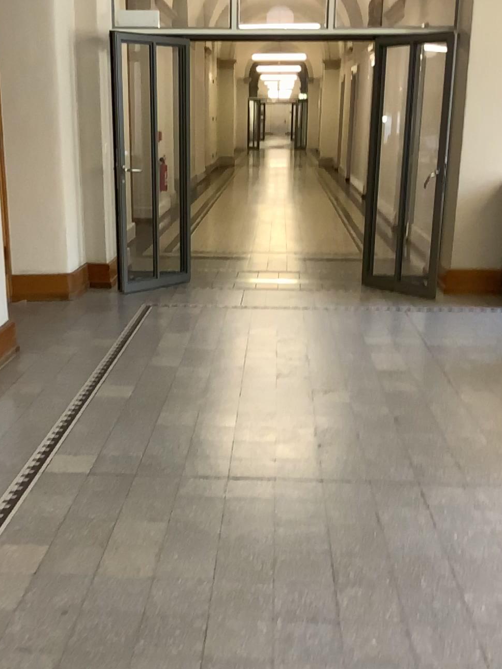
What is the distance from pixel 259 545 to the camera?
295cm

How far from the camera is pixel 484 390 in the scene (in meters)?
4.60

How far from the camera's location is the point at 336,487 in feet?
11.2

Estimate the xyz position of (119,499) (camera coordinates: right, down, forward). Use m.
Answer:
(-0.53, 0.66, 3.29)

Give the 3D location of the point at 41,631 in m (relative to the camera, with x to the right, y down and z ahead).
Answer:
(-0.62, 0.88, 2.45)

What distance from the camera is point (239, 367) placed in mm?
4965

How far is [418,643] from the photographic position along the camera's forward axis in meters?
2.43

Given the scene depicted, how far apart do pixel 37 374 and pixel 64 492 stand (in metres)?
1.56

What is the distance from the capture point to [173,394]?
14.8 feet

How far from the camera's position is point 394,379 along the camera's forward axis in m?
4.78

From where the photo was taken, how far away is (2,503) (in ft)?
10.6

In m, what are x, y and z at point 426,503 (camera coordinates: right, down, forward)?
(0.69, 0.67, 3.29)

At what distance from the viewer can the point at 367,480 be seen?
3.49 meters
